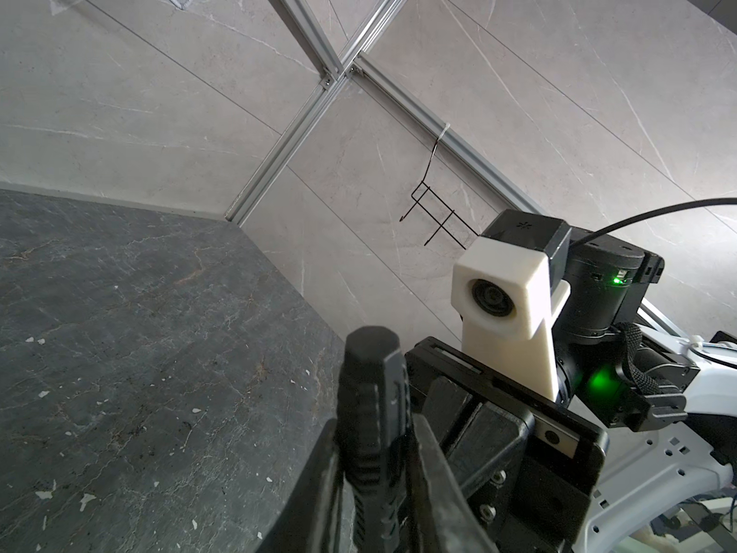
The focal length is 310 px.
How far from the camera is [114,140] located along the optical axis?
0.468 m

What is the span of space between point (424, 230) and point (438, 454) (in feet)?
2.222

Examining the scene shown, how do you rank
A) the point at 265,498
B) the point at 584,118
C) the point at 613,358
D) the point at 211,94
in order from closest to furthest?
the point at 613,358
the point at 265,498
the point at 211,94
the point at 584,118

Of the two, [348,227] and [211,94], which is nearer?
[211,94]

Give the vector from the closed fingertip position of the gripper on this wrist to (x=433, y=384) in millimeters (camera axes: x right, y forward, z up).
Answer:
(30, 57, -2)

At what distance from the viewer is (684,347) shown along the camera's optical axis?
24.6 cm

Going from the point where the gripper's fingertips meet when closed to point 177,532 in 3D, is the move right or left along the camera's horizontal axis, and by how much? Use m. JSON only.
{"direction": "left", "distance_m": 0.155}

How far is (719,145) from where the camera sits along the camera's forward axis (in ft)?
1.915

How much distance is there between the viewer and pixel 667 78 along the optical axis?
0.595 m

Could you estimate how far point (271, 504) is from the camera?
33.0cm

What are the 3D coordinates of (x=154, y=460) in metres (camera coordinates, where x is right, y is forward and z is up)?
(-0.189, 0.285, -0.152)

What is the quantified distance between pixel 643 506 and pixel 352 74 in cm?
86.9

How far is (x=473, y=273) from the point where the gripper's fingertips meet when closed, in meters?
0.070

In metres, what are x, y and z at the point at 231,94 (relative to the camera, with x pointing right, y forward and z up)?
(-0.252, 0.566, 0.314)

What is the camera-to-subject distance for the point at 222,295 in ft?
1.726

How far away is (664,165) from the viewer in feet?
1.990

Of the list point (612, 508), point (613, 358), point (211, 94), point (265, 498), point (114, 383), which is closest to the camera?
point (613, 358)

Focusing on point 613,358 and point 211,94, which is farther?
point 211,94

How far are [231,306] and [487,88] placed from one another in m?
0.679

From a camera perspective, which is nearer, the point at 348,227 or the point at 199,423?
the point at 199,423

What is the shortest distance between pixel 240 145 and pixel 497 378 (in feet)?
2.240

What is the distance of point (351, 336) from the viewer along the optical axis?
7.9 cm

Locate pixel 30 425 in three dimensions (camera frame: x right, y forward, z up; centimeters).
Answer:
(-25.5, 24.5, -10.5)

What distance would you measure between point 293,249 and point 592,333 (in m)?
0.682

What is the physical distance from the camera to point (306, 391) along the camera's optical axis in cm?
49.7

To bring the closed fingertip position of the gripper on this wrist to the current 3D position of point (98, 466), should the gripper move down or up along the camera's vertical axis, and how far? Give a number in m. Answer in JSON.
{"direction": "down", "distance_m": 0.093}

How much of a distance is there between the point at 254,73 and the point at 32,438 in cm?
57.7
